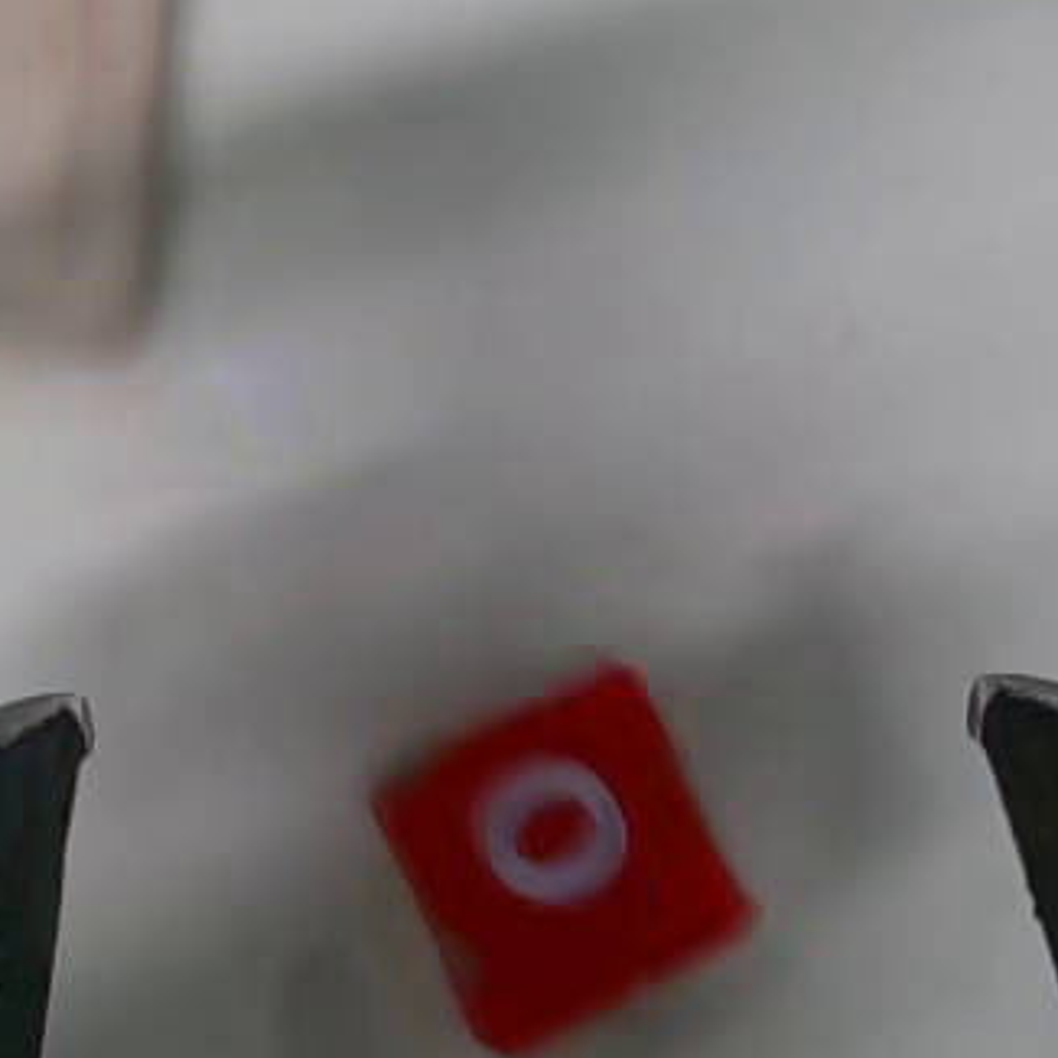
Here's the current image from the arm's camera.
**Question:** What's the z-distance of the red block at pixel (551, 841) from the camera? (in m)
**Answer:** About 0.134 m from the camera.

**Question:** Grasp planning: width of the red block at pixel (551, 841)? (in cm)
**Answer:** Just about 3.1 cm.

